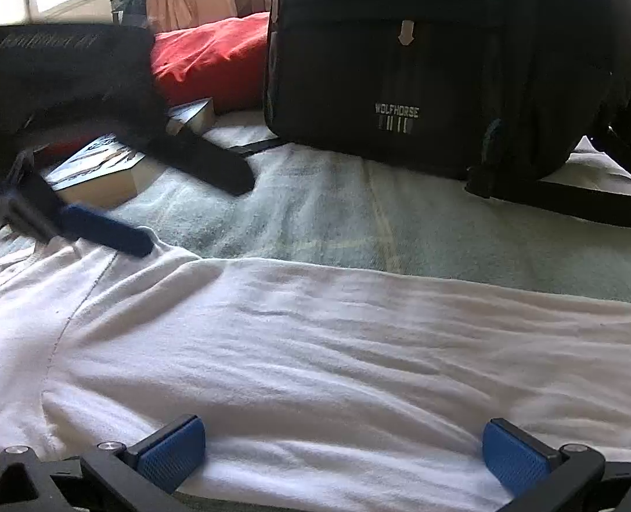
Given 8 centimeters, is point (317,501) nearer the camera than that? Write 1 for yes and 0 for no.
0
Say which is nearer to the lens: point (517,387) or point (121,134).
point (121,134)
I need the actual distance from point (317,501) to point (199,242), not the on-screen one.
19.2 centimeters
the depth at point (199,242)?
27.4 centimeters
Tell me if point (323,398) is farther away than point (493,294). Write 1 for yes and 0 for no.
0
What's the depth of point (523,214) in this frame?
26.9 centimeters
